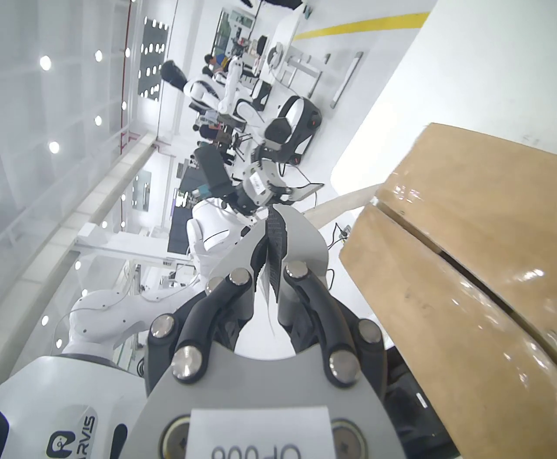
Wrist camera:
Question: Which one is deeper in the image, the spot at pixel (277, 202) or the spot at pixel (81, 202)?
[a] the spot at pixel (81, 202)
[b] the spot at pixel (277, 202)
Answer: [a] the spot at pixel (81, 202)

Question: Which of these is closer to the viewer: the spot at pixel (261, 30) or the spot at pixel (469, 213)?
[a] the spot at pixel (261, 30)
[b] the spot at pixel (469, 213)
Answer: [b] the spot at pixel (469, 213)

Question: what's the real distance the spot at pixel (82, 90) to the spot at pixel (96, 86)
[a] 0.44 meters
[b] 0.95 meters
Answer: [a] 0.44 meters

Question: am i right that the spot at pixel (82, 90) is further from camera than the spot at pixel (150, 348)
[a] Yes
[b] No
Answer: [a] Yes

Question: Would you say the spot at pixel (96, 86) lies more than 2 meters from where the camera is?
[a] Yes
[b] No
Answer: [a] Yes

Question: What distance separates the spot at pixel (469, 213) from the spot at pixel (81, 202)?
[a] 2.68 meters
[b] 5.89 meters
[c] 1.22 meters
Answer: [b] 5.89 meters

